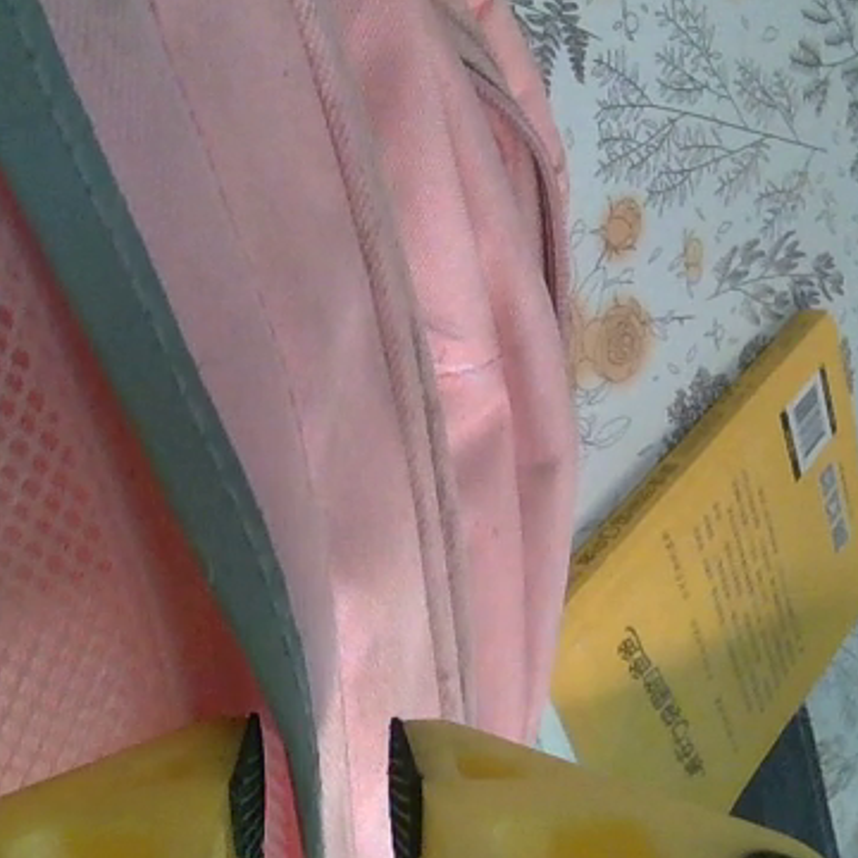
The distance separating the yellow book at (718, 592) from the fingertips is 30.0 centimetres.
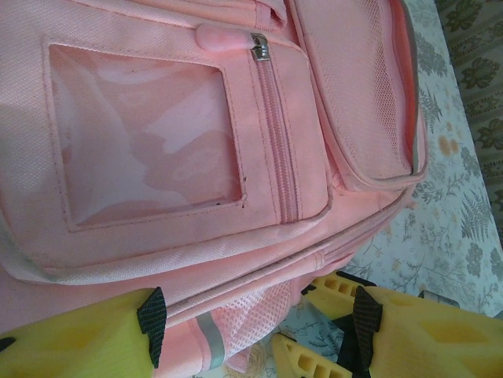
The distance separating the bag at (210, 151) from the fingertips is 8.0 centimetres.
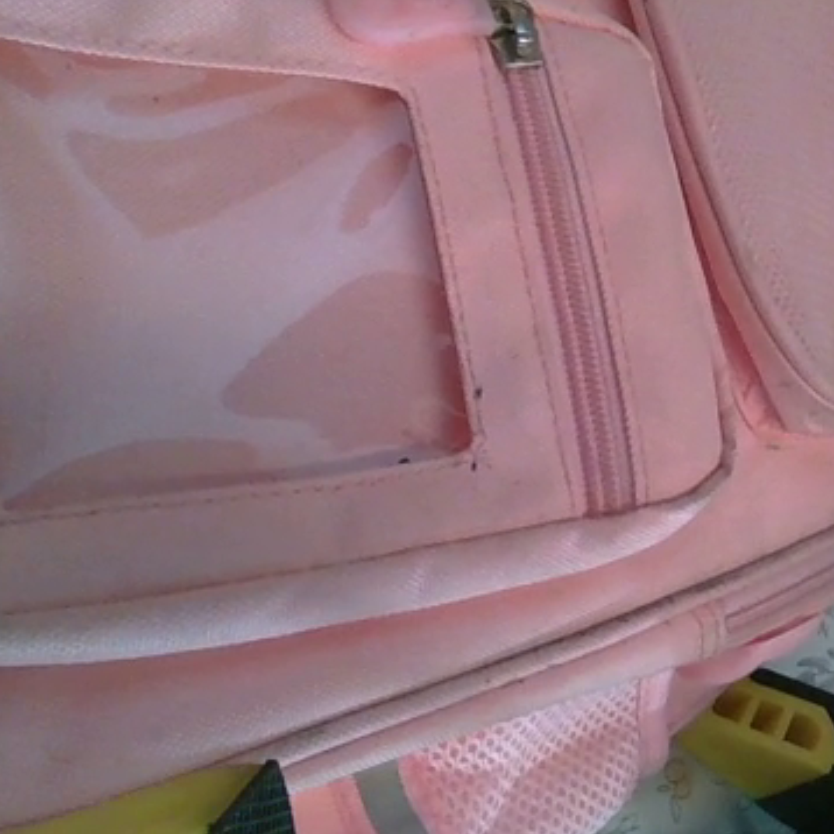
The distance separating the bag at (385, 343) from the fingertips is 9.2 centimetres.
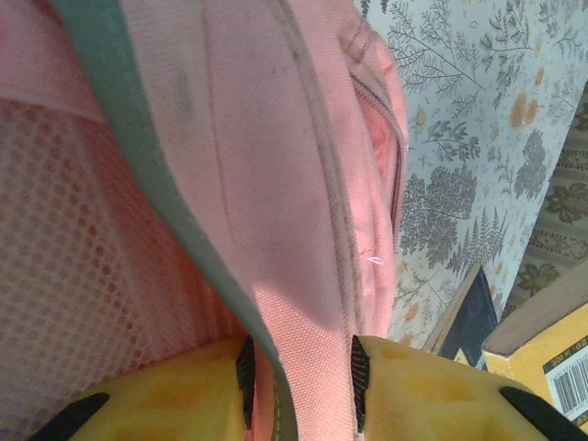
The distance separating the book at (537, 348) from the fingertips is 12.2 centimetres.
